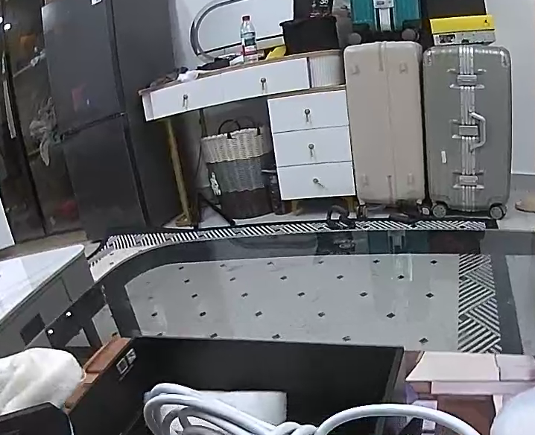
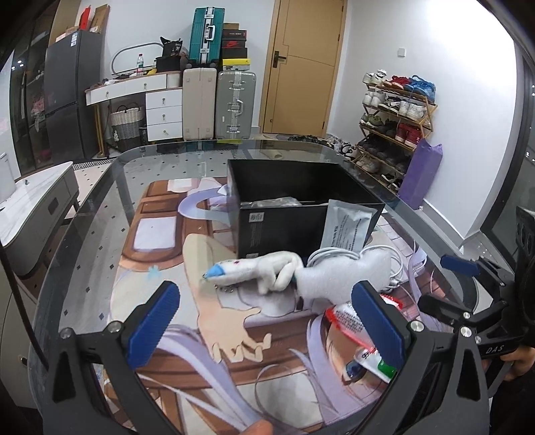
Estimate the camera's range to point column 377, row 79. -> Somewhere near 1.26 m.
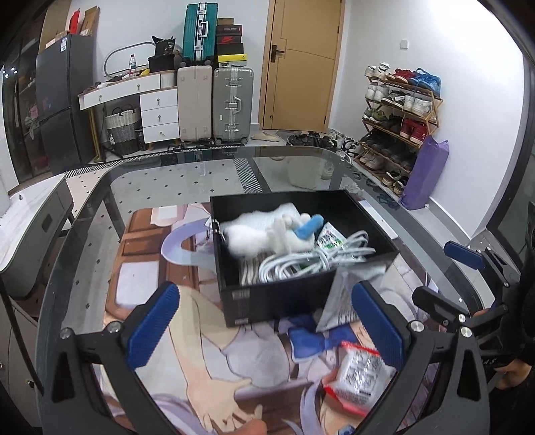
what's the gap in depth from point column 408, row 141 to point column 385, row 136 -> Depth difference is 0.35 m.
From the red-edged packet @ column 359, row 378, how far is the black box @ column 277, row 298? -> Approximately 0.11 m.
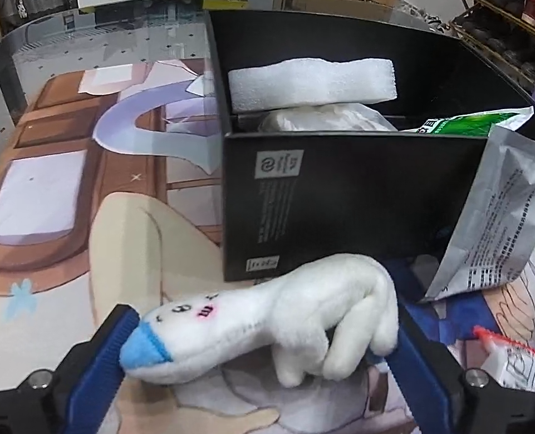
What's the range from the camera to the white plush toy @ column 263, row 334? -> Maybe 0.10 m.
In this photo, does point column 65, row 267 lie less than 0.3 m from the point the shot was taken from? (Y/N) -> Y.
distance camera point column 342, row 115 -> 0.16 m, roughly.
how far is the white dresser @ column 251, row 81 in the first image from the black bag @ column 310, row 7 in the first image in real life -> Around 0.41 m, point to point.
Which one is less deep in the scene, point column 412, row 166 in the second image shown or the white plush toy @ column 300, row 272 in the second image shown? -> The white plush toy @ column 300, row 272 in the second image shown is closer.
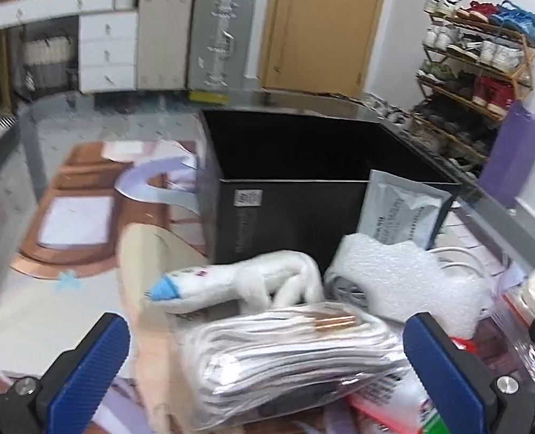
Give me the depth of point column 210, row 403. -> I'd say 0.11 m.
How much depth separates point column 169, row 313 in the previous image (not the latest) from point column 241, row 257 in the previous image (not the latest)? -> 0.03 m.
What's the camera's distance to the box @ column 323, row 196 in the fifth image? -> I'd estimate 0.19 m.
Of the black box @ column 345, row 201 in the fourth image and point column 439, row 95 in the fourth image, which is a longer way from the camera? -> Point column 439, row 95 in the fourth image, I'd say.
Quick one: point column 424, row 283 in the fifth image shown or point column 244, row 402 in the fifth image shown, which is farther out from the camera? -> point column 424, row 283 in the fifth image shown
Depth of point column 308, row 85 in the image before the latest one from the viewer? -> Looks like 0.16 m.
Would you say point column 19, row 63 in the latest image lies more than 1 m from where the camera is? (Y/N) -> Y.
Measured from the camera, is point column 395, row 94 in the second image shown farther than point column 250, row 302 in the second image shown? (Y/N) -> Y.
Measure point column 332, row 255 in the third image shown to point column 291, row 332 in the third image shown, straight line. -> I'd say 0.09 m.
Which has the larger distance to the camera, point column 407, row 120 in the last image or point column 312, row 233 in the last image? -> Point column 407, row 120 in the last image lies farther out.
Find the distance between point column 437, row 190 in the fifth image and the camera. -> 0.20 m from the camera.
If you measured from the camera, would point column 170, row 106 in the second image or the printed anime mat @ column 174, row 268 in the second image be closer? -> Should be the printed anime mat @ column 174, row 268 in the second image.
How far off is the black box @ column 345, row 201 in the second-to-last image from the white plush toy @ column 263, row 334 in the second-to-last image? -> roughly 0.05 m
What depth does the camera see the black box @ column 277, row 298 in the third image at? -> Somewhere near 0.16 m.
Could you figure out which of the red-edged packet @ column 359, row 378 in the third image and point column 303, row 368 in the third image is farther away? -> I'd go with point column 303, row 368 in the third image.
